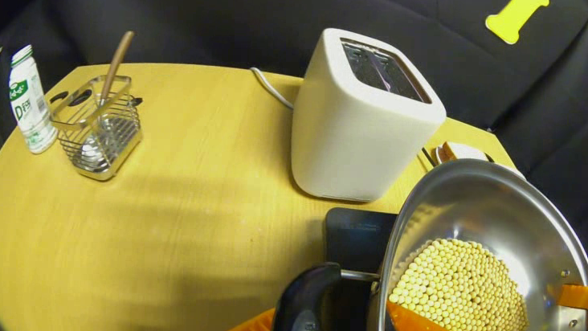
Question: Compare point column 144, row 75 with point column 496, row 129: which one is closer to the camera?
Answer: Point column 144, row 75 is closest.

Question: Compute the depth of point column 495, row 39 in camera coordinates.
Answer: Roughly 48.6 cm.

Question: How far away does point column 491, row 259 sit from the point where this was shot?
Answer: About 18.6 cm from the camera.

Question: I'd like to know how much farther point column 442, row 6 is than point column 168, row 226 from where the camera is.
Answer: Point column 442, row 6 is farther by 18.6 cm.

Question: What's the distance from my viewpoint to point column 337, row 50?
Answer: It's about 26.1 cm away.

Question: Work out how far point column 144, row 75 is from point column 168, row 226.
Answer: About 39.4 cm apart.

